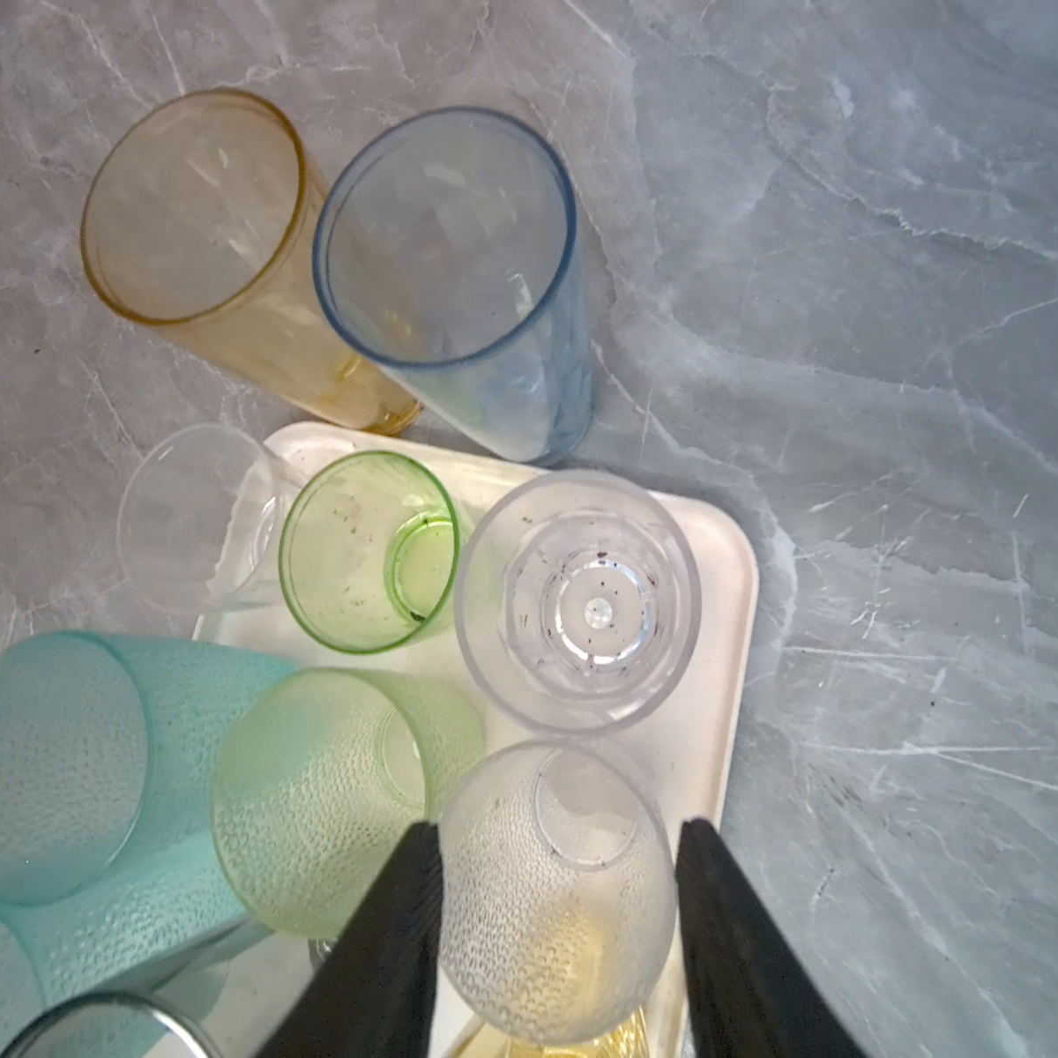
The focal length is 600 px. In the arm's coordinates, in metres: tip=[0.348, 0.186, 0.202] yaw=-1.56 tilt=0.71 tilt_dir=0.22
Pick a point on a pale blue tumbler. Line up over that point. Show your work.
Pale blue tumbler: at (86, 733)
Going straight down, the gripper lands at: (634, 722)
Error right in the image ≈ -0.169 m
Error up in the image ≈ 0.005 m
Image right, in the arm's axes = (cos(yaw), sin(yaw)) = (cos(-1.56), sin(-1.56)) = (0.011, -1.000)
Image up, in the arm's axes = (-sin(yaw), cos(yaw)) = (1.000, 0.011)
Move = error right × image right + error up × image up = -0.169 × (0.011, -1.000) + 0.005 × (1.000, 0.011) = (0.003, 0.169) m
Goal = tip + move = (0.348, 0.186) + (0.003, 0.169) = (0.351, 0.355) m
Length of the move = √(0.003² + 0.169²) = 0.169 m
Lined up before the move (within 0.02 m)? 0.169 ≥ 0.02, so no
